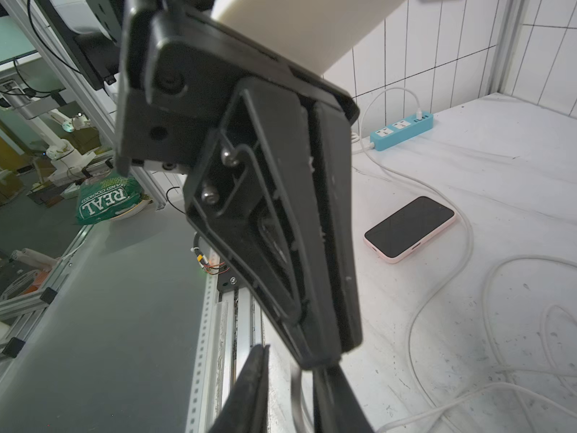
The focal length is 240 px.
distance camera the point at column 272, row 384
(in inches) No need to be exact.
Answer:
12 inches
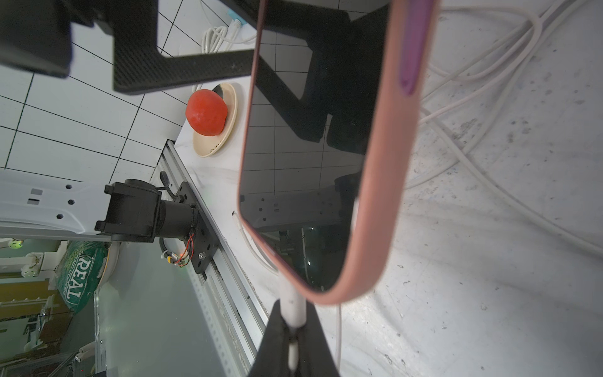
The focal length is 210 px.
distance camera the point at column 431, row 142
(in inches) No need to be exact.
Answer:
8 inches
